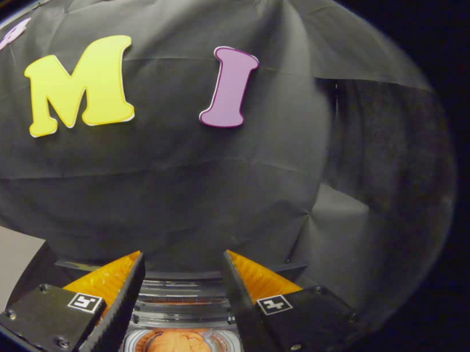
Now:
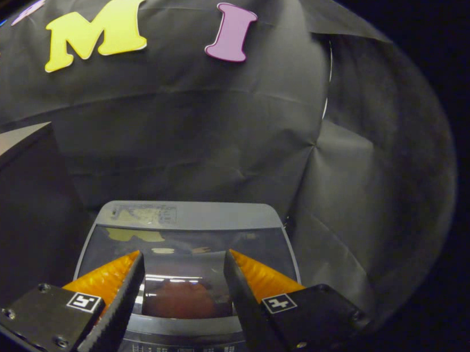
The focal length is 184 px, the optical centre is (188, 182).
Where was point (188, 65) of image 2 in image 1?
[181, 136]
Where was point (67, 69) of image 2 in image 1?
[53, 136]
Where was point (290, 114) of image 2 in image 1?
[287, 184]
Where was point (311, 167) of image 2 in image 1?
[304, 234]
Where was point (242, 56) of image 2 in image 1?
[240, 119]
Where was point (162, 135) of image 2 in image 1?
[156, 207]
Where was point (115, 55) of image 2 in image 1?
[101, 126]
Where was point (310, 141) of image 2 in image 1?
[305, 210]
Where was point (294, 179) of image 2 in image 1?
[287, 243]
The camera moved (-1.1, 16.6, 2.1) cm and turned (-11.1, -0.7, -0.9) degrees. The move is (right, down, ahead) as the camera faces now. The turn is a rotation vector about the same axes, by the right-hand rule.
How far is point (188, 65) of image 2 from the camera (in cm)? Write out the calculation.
In image 1: (181, 136)
Lens distortion: too large to triangulate
Estimated depth ≈ 44.7 cm
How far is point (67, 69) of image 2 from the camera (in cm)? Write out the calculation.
In image 1: (53, 136)
Lens distortion: too large to triangulate
Estimated depth ≈ 36.0 cm
